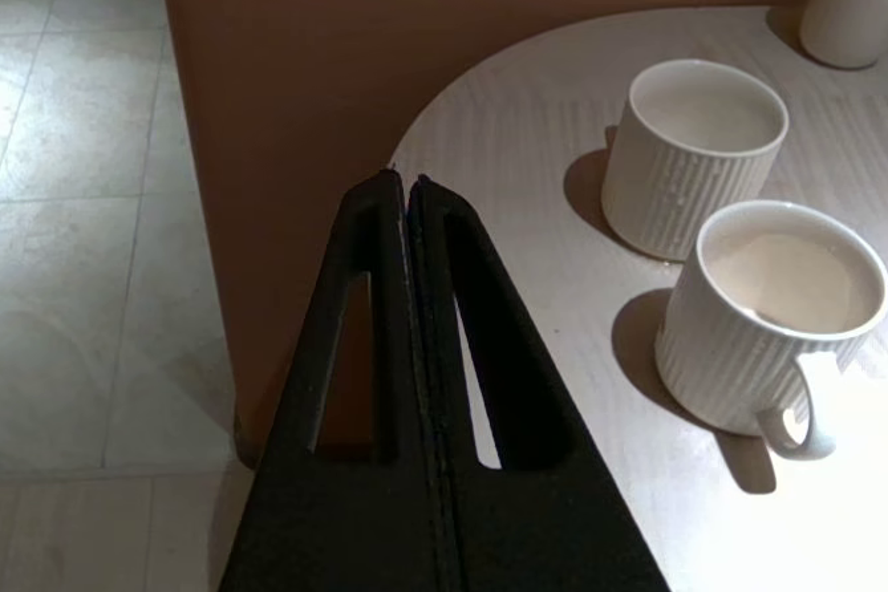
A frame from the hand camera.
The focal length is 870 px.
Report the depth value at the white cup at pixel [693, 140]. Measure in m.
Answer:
0.566 m
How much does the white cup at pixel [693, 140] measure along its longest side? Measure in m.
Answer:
0.126 m
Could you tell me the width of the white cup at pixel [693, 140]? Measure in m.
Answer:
0.088 m
